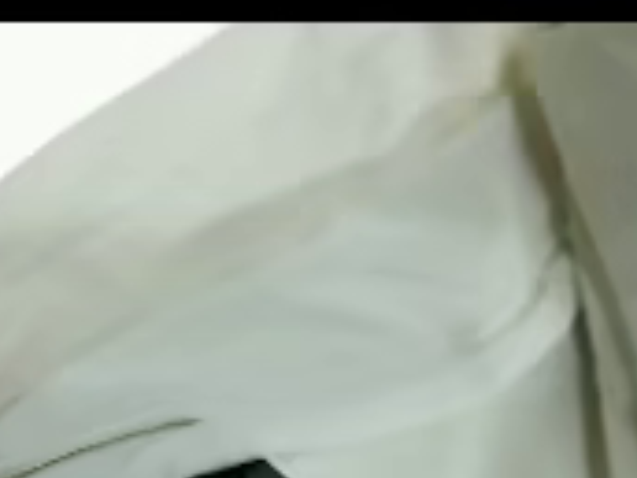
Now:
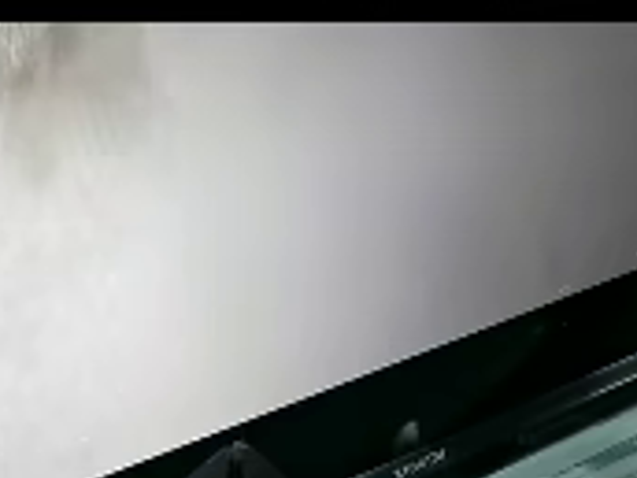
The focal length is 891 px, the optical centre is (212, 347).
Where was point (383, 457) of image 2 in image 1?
out of view
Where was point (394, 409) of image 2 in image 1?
out of view
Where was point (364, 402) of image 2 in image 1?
out of view
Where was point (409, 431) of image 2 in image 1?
out of view
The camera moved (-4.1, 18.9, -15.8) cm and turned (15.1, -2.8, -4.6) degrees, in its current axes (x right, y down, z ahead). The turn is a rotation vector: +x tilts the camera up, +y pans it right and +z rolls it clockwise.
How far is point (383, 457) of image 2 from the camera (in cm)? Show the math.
Same point in image 1: out of view, so can't triangulate
Depth ≈ 39.9 cm
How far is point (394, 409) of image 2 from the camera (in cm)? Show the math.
Same point in image 1: out of view, so can't triangulate
Depth ≈ 40.0 cm
